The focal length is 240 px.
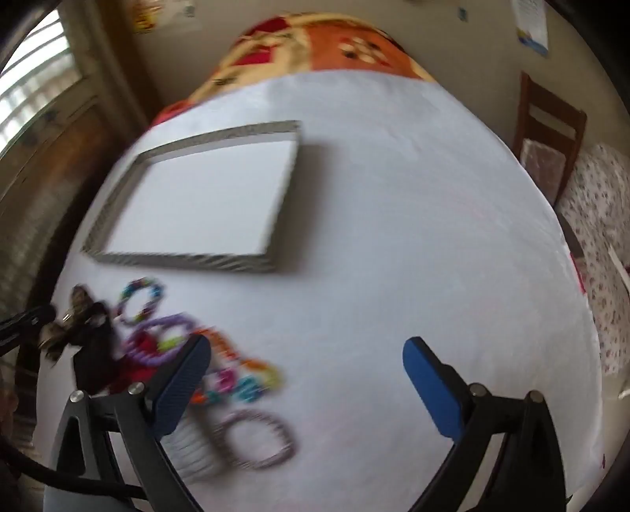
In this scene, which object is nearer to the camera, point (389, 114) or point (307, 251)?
point (307, 251)

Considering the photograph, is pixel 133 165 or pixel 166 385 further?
pixel 133 165

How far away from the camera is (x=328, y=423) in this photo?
6.26 inches

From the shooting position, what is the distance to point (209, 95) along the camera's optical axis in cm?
38.2

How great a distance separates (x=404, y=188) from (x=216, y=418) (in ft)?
1.026

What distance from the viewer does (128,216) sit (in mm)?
322

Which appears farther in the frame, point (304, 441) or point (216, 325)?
point (216, 325)

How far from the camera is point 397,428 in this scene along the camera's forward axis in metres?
0.148

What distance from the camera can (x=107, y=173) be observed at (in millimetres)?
497

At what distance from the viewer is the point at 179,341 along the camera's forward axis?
20.3cm

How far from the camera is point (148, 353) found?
19.0 cm

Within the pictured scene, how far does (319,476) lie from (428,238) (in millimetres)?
243

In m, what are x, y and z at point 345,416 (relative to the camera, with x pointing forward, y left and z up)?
(0.160, -0.032, -0.114)

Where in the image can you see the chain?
(236, 378)

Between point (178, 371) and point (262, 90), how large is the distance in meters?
0.461

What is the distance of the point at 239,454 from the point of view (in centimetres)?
15.1

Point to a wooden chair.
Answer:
(547, 130)

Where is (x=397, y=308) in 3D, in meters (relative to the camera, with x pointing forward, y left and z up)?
(0.197, -0.081, -0.034)

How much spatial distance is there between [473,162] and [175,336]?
45.6 cm
